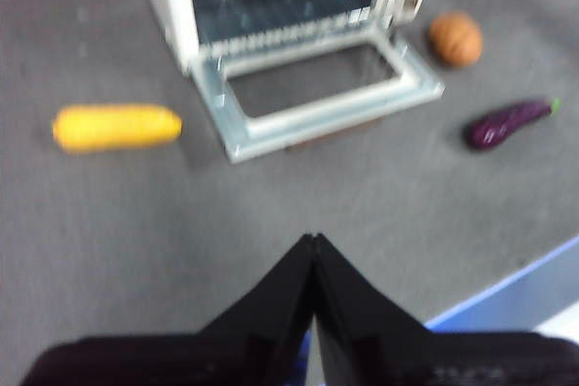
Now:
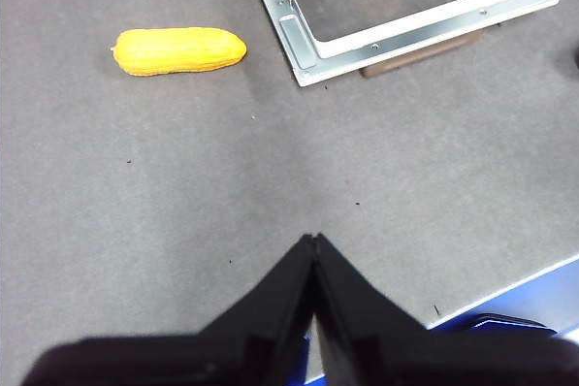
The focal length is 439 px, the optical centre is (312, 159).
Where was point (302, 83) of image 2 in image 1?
[233, 155]
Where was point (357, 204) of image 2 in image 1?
hidden
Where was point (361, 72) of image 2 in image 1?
[286, 146]
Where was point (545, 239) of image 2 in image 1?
[446, 286]
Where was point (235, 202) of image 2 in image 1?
[168, 266]
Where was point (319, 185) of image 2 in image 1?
[249, 247]
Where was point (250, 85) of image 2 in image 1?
[185, 158]
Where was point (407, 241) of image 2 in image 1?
hidden
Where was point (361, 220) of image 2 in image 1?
hidden
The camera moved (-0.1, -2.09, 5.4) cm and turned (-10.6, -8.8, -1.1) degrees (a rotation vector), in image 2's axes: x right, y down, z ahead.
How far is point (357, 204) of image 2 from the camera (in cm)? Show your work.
Match in image 1: hidden, so can't triangulate
Estimated depth ≈ 43.0 cm
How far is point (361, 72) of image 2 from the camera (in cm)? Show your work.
Match in image 1: (286, 146)
Lens distortion: small
With the camera's turn undone = (286, 146) rotated by (10.6, 8.8, 1.1) degrees = (355, 63)
Disparity in y = 63 − 72 = -9 px, too small to triangulate
Estimated depth ≈ 48.6 cm
